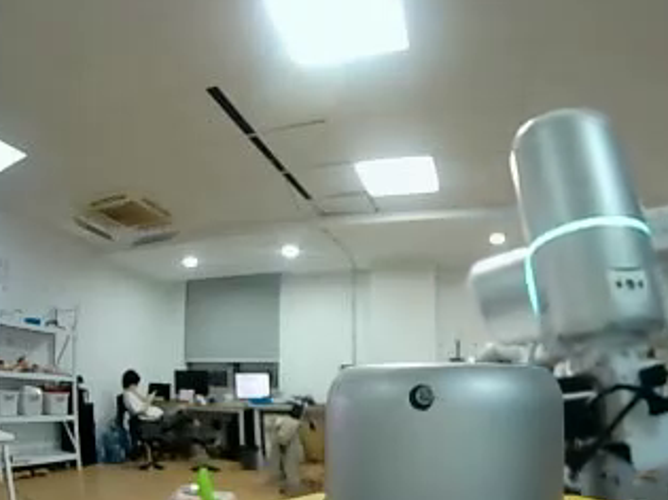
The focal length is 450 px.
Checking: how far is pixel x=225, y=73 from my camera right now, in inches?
about 93.8in
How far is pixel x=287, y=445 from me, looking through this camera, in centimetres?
about 357.9cm
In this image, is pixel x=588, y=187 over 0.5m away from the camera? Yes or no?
no
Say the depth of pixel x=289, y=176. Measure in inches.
about 142.7in
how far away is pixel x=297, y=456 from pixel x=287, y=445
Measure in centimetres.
about 13.0cm
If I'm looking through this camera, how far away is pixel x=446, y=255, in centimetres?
about 510.7cm
